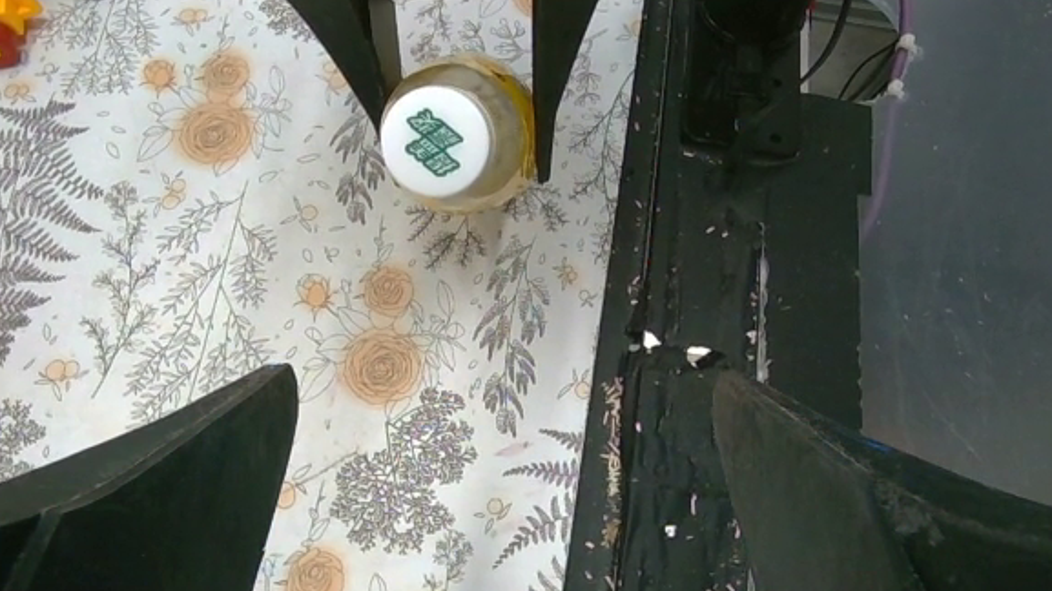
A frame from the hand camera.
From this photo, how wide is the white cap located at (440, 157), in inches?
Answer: Somewhere near 1.2 in.
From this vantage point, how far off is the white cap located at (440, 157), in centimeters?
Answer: About 18.9 cm from the camera.
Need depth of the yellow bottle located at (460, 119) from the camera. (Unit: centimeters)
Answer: Its depth is about 18.7 cm.
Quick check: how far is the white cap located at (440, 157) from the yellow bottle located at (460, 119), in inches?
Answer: 0.4 in
